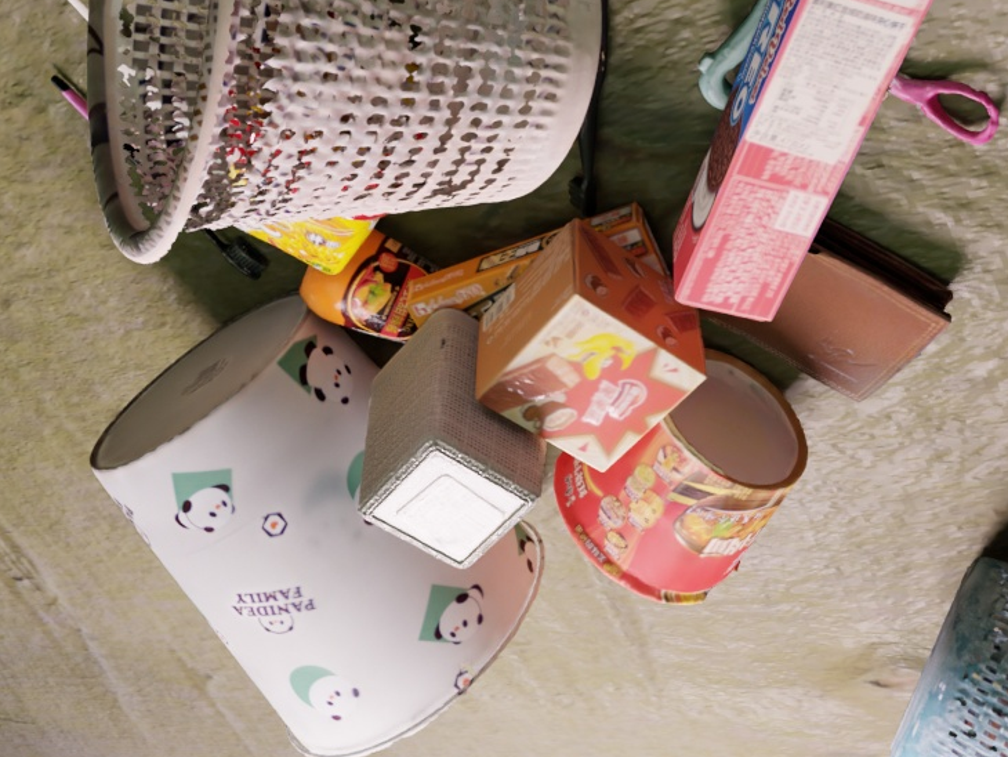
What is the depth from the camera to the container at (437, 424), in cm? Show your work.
Edges: (451, 309), (451, 565)
True size across the line of sight ≈ 15.0 cm
Size in the image = 565 - 309 = 256 px
Focal length ≈ 1270 px
Distance = focal length · true size / size in the image = 1270 · 15.0 / 256 = 74.4 cm
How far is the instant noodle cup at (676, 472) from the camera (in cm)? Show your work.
Edges: (587, 558), (793, 410)
True size across the line of sight ≈ 15.8 cm
Size in the image = √((793 - 587)² + (558 - 410)²) = 254 px
Distance = focal length · true size / size in the image = 1270 · 15.8 / 254 = 79.0 cm
